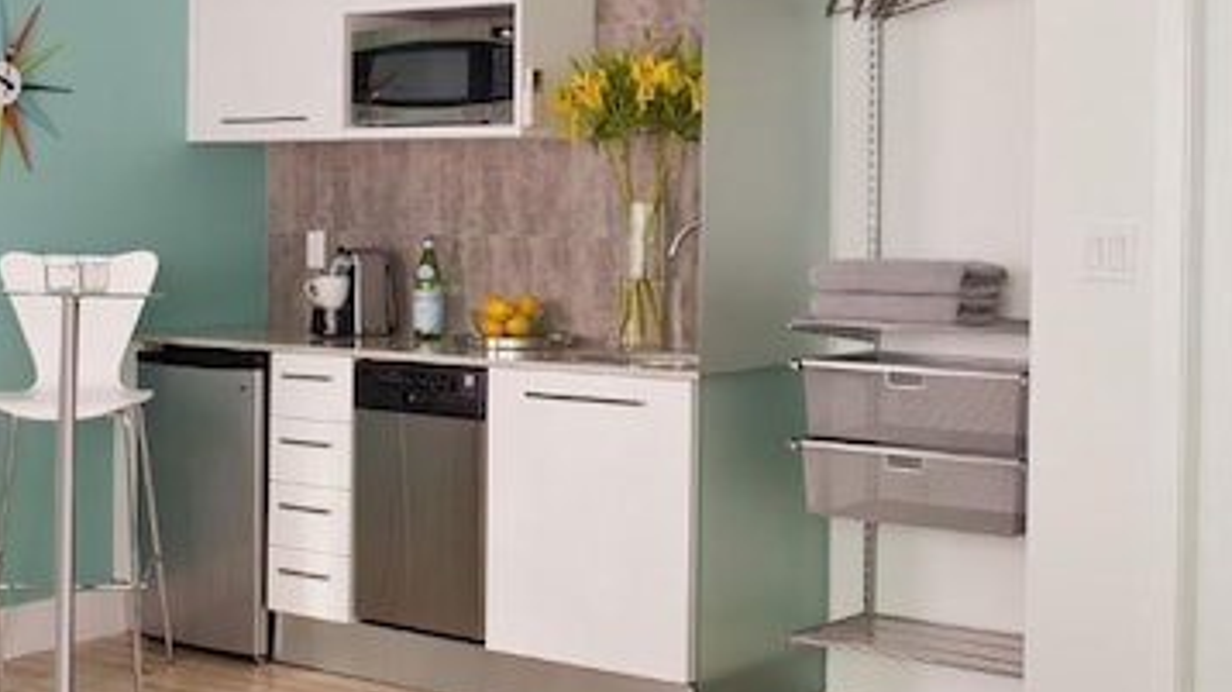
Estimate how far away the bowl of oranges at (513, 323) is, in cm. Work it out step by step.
Edge pixels: (473, 323), (545, 323)
True size ≈ 20.5 cm
Apparent size = 545 - 473 = 72 px
Focal length ≈ 1930 px
Distance = focal length * true size / apparent size = 1930 * 20.5 / 72 = 549.5 cm
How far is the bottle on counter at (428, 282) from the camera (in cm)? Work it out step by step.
Edge pixels: (429, 237), (429, 342)
True size ≈ 31.7 cm
Apparent size = 342 - 237 = 105 px
Distance = focal length * true size / apparent size = 1930 * 31.7 / 105 = 582.7 cm
